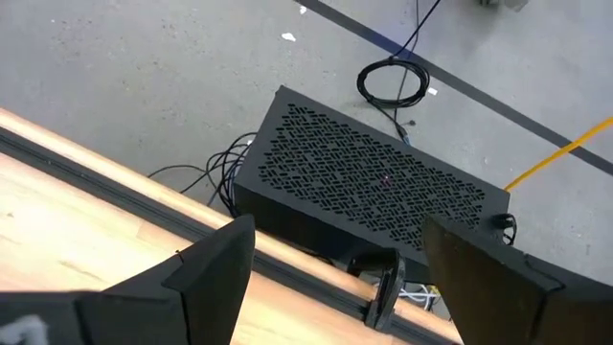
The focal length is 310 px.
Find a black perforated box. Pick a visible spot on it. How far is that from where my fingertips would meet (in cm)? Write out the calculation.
Where the fingertips would meet: at (337, 227), depth ~ 10.9 cm
Black perforated box: at (339, 190), depth ~ 64.9 cm
Ahead = object depth - fingertip depth = 64.9 - 10.9 = 54.0 cm
Right of the fingertips ~ 5.7 cm
Down from the fingertips ~ 1.4 cm
Straight-line distance = sqrt(ahead**2 + right**2 + down**2) = sqrt(54.0**2 + 5.7**2 + 1.4**2) = 54.3 cm
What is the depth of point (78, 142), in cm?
111.8
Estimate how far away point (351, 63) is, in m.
1.445
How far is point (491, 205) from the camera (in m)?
0.718
